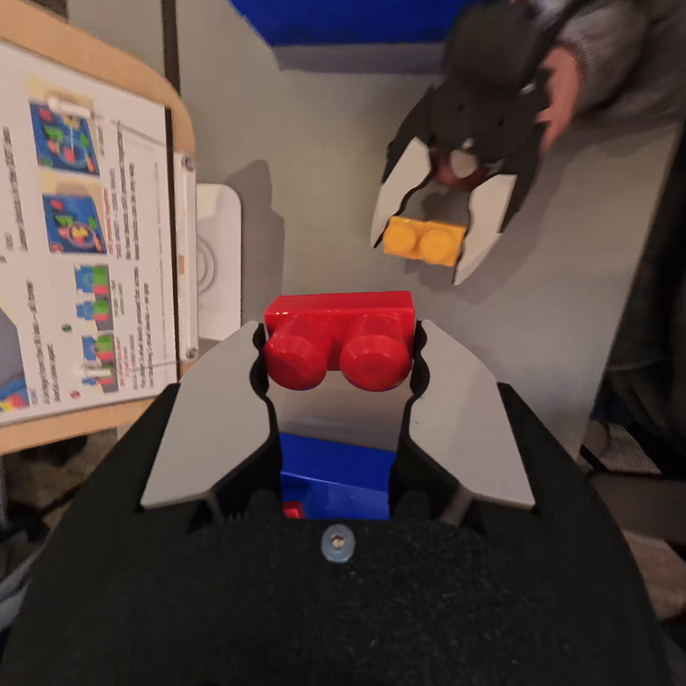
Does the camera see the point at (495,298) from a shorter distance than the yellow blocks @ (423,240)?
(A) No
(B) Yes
A

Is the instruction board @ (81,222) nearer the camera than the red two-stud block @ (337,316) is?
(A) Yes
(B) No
B

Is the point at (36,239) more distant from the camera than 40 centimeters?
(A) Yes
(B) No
B

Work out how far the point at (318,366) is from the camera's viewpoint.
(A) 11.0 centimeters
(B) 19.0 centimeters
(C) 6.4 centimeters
A

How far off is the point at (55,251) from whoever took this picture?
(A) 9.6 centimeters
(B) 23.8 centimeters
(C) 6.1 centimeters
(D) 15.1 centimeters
B

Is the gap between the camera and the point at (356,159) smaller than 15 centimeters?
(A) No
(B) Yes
A

